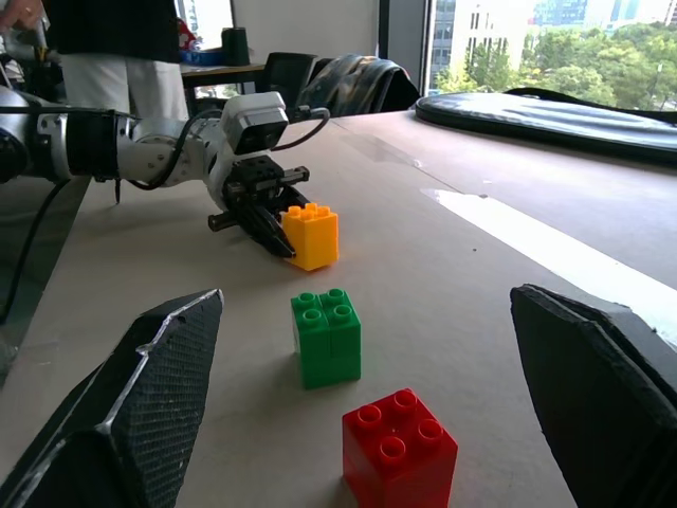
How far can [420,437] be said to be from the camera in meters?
0.14

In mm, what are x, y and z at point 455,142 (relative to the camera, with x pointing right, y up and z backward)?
(195, 177, -657)

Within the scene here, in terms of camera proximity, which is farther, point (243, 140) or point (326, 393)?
point (243, 140)

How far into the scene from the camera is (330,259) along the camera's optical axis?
324 millimetres

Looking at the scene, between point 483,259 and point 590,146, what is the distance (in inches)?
15.90

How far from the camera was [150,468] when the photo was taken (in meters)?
0.06

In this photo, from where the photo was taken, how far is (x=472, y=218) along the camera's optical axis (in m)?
0.39

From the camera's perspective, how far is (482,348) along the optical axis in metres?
0.24

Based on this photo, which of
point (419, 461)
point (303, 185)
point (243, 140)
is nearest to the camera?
point (419, 461)

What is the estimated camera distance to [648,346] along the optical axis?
0.07 meters

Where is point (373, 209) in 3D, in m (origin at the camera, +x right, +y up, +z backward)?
(0.042, 0.045, -0.415)

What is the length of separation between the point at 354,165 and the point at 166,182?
0.787ft

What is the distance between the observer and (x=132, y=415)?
6.1 centimetres

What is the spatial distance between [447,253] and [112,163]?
30.6 cm

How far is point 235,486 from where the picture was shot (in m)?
0.17

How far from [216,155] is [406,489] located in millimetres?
308

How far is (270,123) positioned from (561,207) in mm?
296

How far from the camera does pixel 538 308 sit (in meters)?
0.09

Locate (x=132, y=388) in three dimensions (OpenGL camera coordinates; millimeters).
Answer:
(-29, -20, -62)

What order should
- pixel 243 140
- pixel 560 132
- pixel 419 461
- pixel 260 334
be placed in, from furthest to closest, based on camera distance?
pixel 560 132
pixel 243 140
pixel 260 334
pixel 419 461

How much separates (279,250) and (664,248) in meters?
0.31

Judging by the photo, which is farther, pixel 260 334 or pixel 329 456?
pixel 260 334

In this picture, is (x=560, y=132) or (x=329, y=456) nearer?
(x=329, y=456)
